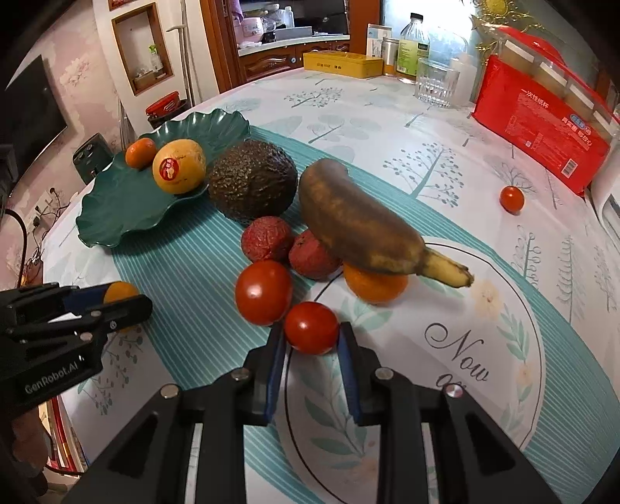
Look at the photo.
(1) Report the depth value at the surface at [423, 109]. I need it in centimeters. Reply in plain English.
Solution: The camera is separated from the surface at [423, 109] by 30.5 centimeters.
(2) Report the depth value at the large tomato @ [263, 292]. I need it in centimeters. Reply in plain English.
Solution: The camera is separated from the large tomato @ [263, 292] by 12.1 centimeters.
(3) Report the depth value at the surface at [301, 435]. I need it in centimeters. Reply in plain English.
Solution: The camera is separated from the surface at [301, 435] by 10.5 centimeters.
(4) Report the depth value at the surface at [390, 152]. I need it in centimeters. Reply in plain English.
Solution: The camera is separated from the surface at [390, 152] by 22.5 centimeters.
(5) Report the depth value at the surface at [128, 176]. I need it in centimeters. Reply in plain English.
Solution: The camera is separated from the surface at [128, 176] by 23.0 centimeters.
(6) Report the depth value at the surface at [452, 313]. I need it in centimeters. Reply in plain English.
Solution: The camera is separated from the surface at [452, 313] by 13.5 centimeters.
